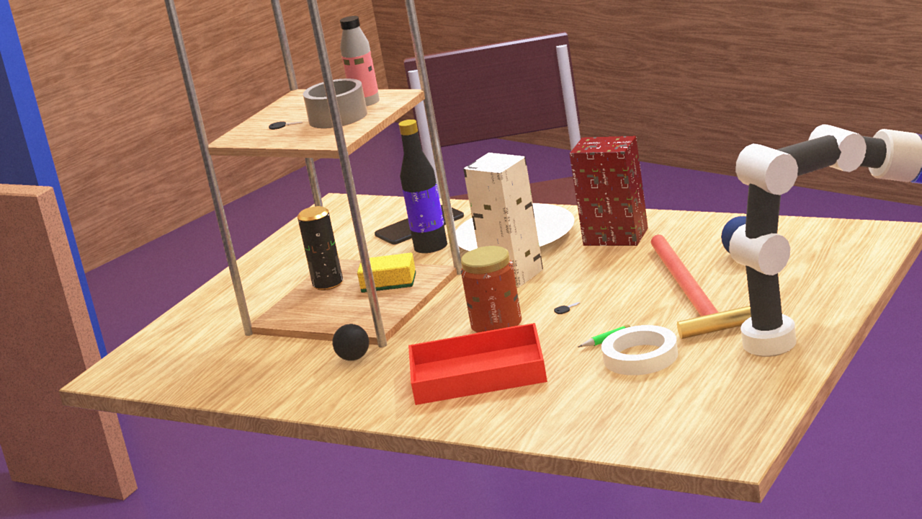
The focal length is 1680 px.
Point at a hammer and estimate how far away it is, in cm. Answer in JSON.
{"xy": [696, 297], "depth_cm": 253.7}
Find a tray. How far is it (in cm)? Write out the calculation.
Pixel: (476, 364)
Edges: (411, 375), (542, 352)
Span in the image = sqrt((542 - 411)^2 + (375 - 352)^2) = 133 px
Physical span ≈ 19.8 cm
Depth = focal length * physical span / span in the image = 1680 * 19.8 / 133 = 250.1 cm
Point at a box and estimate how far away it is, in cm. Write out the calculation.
Pixel: (609, 191)
Edges: (601, 137), (616, 245)
Span in the image = sqrt((616 - 601)^2 + (245 - 137)^2) = 109 px
Physical span ≈ 18.2 cm
Depth = focal length * physical span / span in the image = 1680 * 18.2 / 109 = 280.5 cm
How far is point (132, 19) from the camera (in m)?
5.592
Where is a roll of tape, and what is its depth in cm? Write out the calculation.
Pixel: (642, 360)
Edges: (603, 354), (676, 345)
Span in the image = sqrt((676 - 603)^2 + (354 - 345)^2) = 74 px
Physical span ≈ 10.6 cm
Depth = focal length * physical span / span in the image = 1680 * 10.6 / 74 = 240.6 cm
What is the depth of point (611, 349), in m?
2.426
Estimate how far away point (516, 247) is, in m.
2.713
